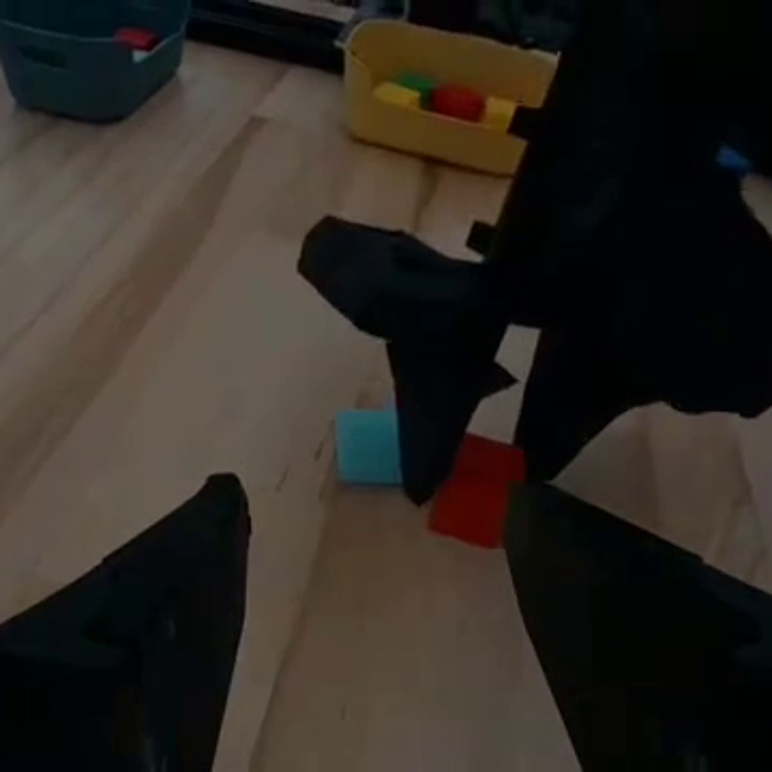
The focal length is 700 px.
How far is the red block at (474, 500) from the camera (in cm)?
28.0
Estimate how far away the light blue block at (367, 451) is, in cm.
30.7
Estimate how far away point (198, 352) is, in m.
0.33
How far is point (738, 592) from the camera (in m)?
0.07
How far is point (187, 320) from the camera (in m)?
0.34
